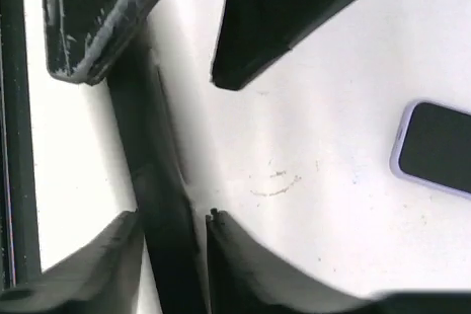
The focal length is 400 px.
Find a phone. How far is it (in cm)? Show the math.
Location: (447, 147)
Endpoints: (442, 189), (464, 112)
Span in the image = √((464 - 442)² + (189 - 112)²) = 80 px
Actual span ≈ 7.2 cm
Depth = focal length × actual span / span in the image = 400 × 7.2 / 80 = 36.0 cm
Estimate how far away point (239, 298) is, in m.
0.09
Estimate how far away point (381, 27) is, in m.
0.37
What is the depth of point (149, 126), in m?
0.11
